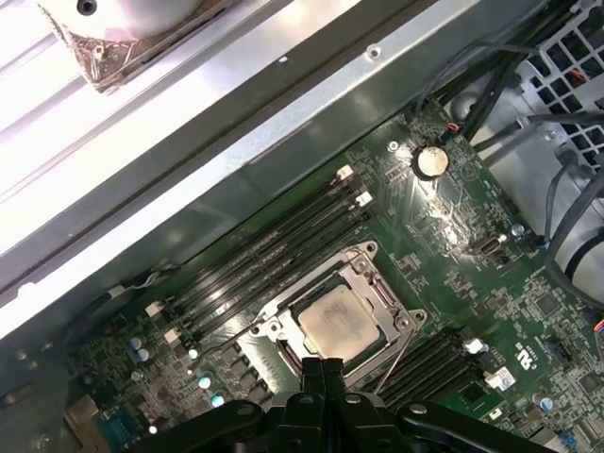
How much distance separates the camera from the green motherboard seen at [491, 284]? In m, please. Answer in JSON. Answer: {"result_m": 0.248}
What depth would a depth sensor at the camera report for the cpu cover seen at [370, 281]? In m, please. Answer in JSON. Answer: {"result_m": 0.244}
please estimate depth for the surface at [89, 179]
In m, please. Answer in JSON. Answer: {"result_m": 0.277}
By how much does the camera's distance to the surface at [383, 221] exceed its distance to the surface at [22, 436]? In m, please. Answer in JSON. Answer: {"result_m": 0.082}
